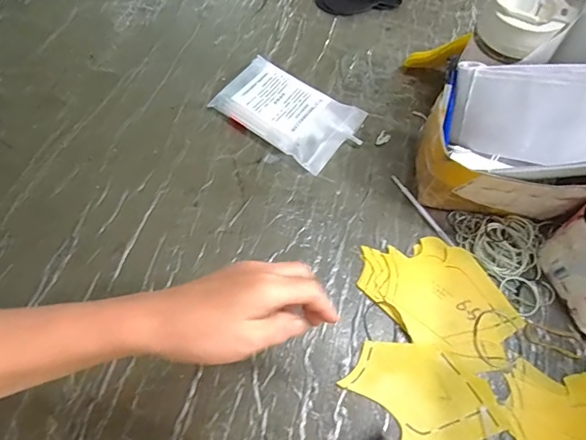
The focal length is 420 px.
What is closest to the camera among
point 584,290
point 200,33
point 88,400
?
point 88,400

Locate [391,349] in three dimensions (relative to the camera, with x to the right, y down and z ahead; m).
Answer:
(0.096, 0.127, 0.415)

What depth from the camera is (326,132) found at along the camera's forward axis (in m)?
0.519

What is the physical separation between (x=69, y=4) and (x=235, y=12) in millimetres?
252

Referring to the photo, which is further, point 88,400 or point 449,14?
point 449,14

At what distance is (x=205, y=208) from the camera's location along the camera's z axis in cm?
47.5

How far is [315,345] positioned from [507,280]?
22.1 centimetres

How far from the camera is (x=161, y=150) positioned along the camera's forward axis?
50.5cm

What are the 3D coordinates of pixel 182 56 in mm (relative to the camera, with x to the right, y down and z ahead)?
(-158, -233, 586)

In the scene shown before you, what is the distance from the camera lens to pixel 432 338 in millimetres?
421

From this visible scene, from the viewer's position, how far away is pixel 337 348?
0.413 metres

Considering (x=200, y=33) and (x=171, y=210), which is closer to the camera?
(x=171, y=210)

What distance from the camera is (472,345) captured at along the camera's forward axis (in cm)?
42.2

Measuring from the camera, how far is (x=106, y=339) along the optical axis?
0.245m

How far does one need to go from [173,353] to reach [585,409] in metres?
0.386

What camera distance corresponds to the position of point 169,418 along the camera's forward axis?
36.7 centimetres

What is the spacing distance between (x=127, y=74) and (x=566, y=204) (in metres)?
0.558

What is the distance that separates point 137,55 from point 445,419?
22.69 inches

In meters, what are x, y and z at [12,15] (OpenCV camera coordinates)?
(-0.413, -0.300, 0.590)

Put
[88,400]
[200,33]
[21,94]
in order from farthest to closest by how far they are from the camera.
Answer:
[200,33] → [21,94] → [88,400]

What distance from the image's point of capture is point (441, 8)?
2.209 ft

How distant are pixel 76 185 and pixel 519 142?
49.6cm

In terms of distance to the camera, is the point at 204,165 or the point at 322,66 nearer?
the point at 204,165
